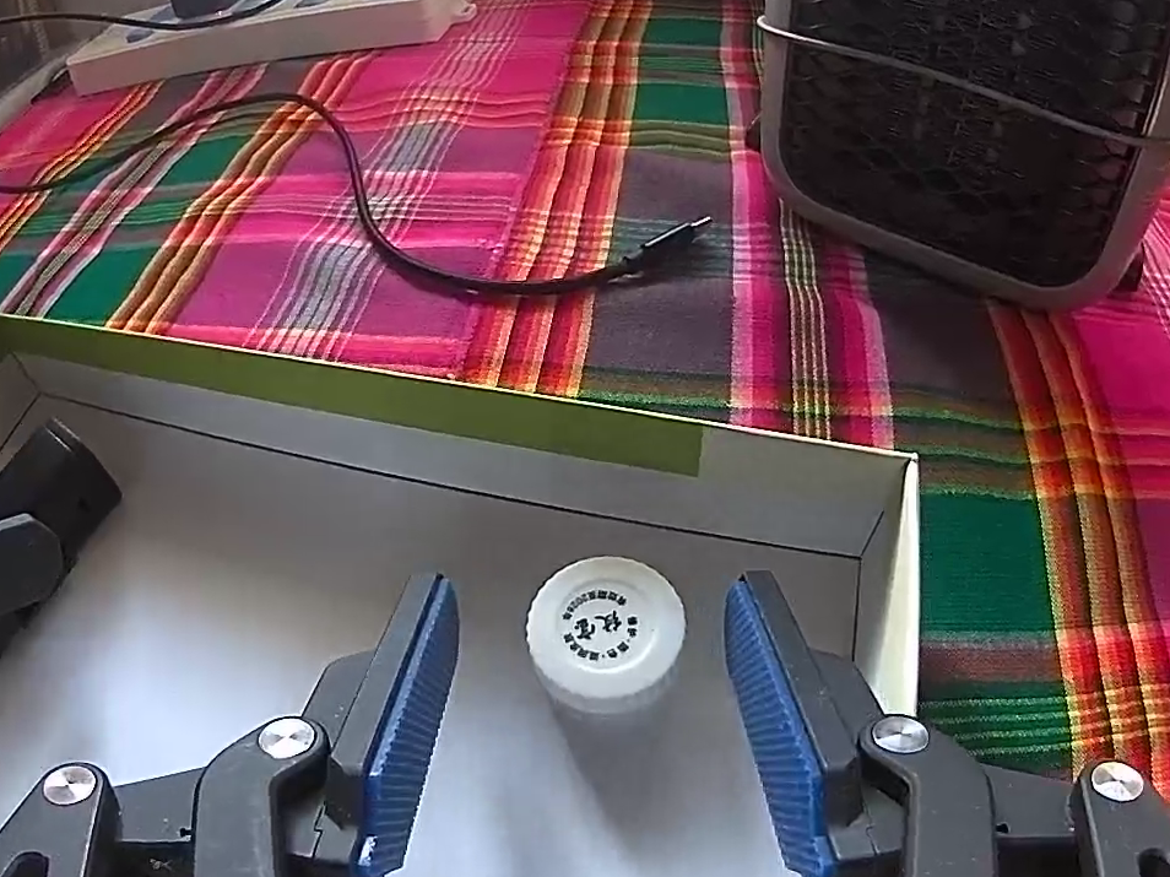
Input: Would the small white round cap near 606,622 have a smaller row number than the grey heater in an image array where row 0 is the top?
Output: no
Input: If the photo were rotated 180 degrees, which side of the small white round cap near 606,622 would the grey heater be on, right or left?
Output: left
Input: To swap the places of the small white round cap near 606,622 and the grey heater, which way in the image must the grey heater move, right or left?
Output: left
